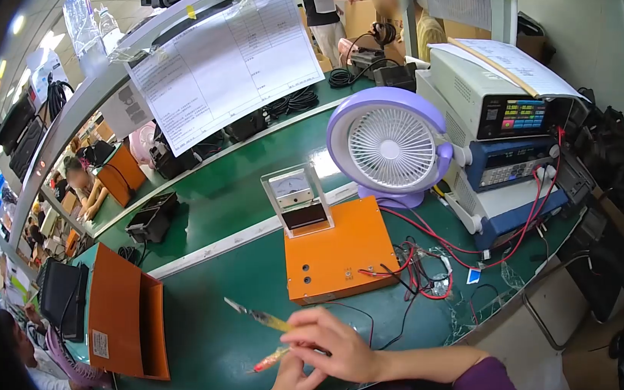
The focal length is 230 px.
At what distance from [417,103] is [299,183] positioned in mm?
237

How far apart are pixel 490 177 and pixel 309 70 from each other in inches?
14.33

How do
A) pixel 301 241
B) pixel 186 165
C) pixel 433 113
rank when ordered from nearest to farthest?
pixel 433 113 → pixel 301 241 → pixel 186 165

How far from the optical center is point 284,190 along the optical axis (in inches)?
15.82

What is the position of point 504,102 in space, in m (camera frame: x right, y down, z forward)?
(0.264, -0.131, 0.223)

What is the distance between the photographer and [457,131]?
1.233ft

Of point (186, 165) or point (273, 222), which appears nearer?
point (273, 222)

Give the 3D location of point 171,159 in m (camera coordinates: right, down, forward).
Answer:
(-0.581, -0.141, 0.823)

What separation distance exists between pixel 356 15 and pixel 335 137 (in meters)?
2.550

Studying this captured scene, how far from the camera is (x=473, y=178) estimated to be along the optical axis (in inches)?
13.50

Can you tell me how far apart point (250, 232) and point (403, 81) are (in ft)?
2.413

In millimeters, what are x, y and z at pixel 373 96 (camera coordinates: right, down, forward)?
(98, -160, 345)

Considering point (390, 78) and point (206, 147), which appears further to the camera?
point (206, 147)

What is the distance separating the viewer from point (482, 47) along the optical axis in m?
0.310

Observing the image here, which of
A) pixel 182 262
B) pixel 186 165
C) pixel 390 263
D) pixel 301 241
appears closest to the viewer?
pixel 390 263

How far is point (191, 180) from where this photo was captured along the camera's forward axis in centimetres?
85.9

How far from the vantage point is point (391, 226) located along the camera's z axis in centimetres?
47.8

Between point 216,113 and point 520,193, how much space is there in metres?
0.566

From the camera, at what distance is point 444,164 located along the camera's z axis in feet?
1.221

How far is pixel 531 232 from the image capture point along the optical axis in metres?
0.371

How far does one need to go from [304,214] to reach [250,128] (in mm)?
565

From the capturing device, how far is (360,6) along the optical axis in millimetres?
1842

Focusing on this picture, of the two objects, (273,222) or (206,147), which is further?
(206,147)
